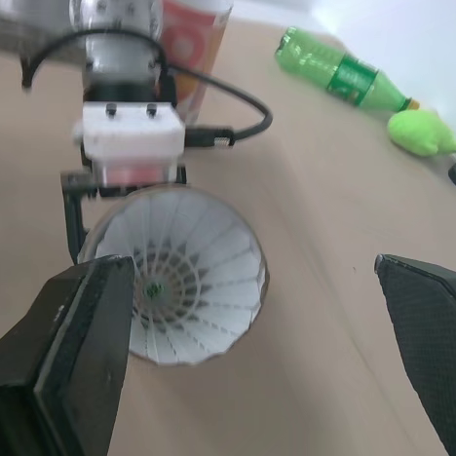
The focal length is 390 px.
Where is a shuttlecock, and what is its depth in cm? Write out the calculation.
Location: (184, 272)
Endpoints: (137, 192), (225, 351)
Size in pixels = sqrt((225 - 137)**2 + (351 - 192)**2) = 182 px
Actual size ~ 7.0 cm
Distance = focal length * actual size / size in pixels = 390 * 7.0 / 182 = 15.0 cm
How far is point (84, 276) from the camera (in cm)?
7.6
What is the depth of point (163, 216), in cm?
15.1
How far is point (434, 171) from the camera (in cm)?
55.1
